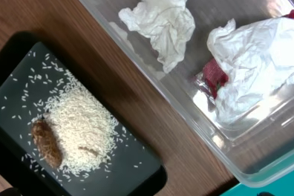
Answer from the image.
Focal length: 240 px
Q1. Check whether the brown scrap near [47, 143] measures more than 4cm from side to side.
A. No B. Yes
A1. A

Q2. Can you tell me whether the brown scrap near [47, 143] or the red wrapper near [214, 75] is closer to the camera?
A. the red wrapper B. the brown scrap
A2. A

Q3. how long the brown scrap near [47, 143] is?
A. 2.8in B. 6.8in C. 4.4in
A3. A

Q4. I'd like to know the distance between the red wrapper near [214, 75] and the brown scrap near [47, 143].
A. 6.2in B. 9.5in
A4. B

